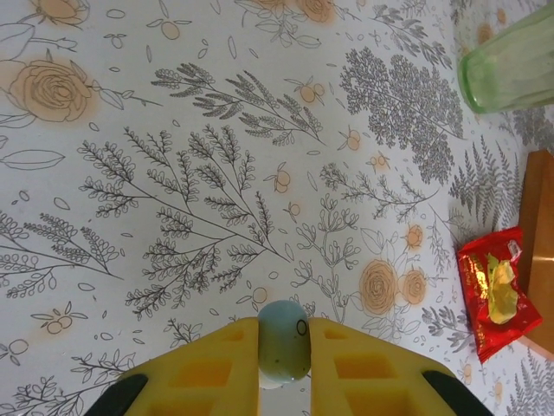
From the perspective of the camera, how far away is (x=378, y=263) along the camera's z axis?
0.243m

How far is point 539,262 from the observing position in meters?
0.347

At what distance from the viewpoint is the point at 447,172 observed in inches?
11.79

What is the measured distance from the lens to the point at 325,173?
0.223 metres

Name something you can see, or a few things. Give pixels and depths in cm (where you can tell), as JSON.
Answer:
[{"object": "red foil snack packet", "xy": [491, 290], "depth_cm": 29.3}, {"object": "clear green glass tumbler", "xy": [511, 61]}, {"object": "small pale blue-white rounded earbud", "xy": [283, 350], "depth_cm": 8.8}]

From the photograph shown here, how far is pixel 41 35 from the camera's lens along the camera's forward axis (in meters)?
0.143

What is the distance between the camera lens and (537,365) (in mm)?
361

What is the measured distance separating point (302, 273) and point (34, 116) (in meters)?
0.155

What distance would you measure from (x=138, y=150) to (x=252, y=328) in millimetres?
114

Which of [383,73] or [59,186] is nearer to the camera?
[59,186]

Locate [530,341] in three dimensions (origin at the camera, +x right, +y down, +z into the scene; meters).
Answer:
(0.248, 0.132, 0.330)

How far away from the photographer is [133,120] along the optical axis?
16.1cm

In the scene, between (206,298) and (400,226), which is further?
(400,226)

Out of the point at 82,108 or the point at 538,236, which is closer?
the point at 82,108

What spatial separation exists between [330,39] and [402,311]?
204mm

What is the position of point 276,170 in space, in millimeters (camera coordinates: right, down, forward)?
(-2, -22, 202)

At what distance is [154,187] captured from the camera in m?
0.164
